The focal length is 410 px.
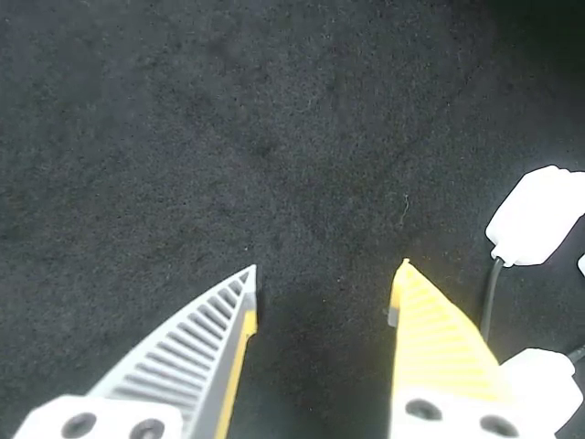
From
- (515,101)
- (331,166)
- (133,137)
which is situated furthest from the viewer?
(515,101)

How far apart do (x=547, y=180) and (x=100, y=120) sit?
0.215m

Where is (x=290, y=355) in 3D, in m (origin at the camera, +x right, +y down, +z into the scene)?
(0.003, 0.060, 0.178)

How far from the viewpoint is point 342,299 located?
0.620 ft

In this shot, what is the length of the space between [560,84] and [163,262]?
25.7 cm

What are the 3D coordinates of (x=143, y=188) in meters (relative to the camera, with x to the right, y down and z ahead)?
(-0.060, -0.011, 0.177)

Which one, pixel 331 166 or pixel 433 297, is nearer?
pixel 433 297

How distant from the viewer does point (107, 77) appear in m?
0.184

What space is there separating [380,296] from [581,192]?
0.109m

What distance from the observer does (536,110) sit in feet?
0.810

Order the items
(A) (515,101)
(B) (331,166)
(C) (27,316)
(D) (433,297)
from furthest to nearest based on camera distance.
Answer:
(A) (515,101), (B) (331,166), (C) (27,316), (D) (433,297)

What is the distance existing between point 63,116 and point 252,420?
0.148m

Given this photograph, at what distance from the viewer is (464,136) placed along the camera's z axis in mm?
229

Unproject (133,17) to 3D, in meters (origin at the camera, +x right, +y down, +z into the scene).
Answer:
(-0.069, -0.091, 0.194)

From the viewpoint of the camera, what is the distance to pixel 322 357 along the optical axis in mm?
181

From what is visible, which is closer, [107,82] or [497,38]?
[107,82]

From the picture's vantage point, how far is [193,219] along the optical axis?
0.180m

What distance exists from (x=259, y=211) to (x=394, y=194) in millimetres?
70

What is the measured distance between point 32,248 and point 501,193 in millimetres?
226

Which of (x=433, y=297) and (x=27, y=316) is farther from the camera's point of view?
(x=27, y=316)

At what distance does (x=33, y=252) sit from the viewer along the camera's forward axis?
16.2cm

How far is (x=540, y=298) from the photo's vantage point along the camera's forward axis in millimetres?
218

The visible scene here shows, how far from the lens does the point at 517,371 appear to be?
19.6 centimetres
